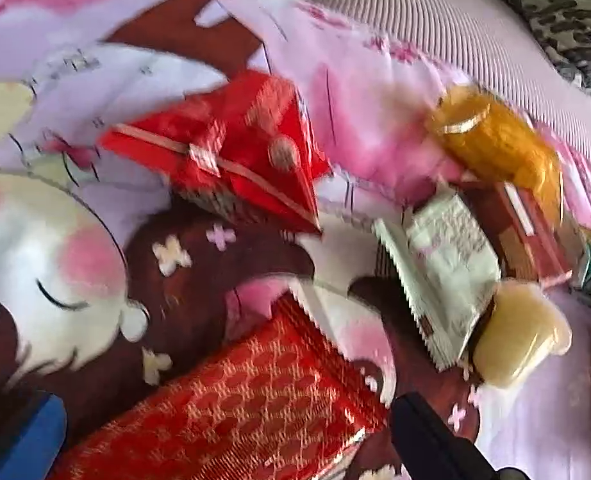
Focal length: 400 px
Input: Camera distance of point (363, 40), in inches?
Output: 10.9 inches
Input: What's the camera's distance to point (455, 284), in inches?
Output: 6.1 inches
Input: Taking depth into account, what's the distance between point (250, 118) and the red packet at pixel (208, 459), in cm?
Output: 10.1 centimeters
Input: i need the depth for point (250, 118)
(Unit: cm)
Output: 11.3 centimeters
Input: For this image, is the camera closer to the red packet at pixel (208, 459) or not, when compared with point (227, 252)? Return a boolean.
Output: true
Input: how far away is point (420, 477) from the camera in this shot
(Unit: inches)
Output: 3.4 inches
